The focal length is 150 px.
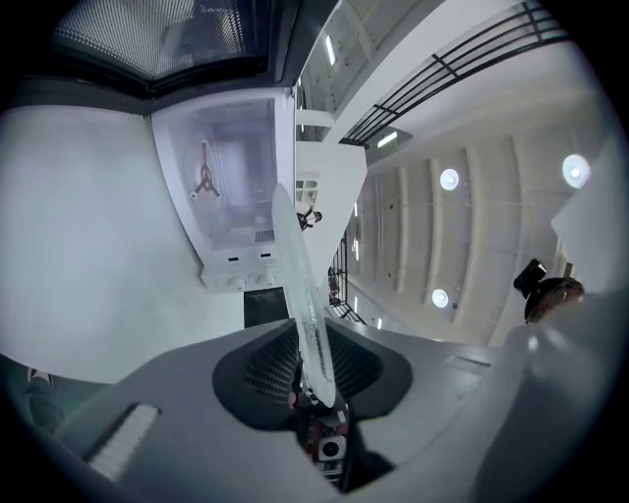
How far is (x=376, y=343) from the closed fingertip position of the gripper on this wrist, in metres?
0.050

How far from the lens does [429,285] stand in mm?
4186

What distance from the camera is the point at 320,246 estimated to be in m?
3.711

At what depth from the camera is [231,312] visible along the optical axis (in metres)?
0.504

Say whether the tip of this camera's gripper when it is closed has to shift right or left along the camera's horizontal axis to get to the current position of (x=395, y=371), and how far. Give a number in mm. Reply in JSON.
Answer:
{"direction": "right", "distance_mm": 27}

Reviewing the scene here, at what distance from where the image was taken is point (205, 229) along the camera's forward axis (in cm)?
28.6

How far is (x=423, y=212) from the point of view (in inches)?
163.38

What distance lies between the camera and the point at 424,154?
3.465m

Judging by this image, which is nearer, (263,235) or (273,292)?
(263,235)

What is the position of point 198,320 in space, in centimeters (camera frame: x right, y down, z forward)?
(-27.0, 16.9, 28.6)

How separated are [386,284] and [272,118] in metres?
6.899

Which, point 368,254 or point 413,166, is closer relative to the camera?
point 413,166

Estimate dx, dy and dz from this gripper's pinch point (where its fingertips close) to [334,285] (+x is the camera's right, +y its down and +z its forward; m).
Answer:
(0.862, 1.221, 5.173)

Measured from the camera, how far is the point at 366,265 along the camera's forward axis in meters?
6.801

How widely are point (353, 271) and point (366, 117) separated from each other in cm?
579.4

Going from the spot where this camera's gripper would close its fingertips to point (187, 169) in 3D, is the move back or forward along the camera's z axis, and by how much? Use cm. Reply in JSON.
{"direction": "forward", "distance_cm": 9.6}

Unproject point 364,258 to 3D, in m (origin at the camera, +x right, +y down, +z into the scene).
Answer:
(2.530, 0.396, 6.792)

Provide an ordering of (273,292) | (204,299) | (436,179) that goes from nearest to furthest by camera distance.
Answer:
1. (204,299)
2. (273,292)
3. (436,179)

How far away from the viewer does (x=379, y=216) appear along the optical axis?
5.820 m

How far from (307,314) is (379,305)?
6.122 meters

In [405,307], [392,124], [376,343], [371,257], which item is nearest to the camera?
[376,343]

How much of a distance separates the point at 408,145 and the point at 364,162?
1530 mm

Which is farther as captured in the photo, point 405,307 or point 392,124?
point 405,307

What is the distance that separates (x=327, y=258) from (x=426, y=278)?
362.7 centimetres

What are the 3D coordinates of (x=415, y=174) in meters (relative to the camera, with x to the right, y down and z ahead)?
(3.539, -2.589, 4.094)

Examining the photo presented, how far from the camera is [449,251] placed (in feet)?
11.577

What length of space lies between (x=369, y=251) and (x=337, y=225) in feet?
11.568
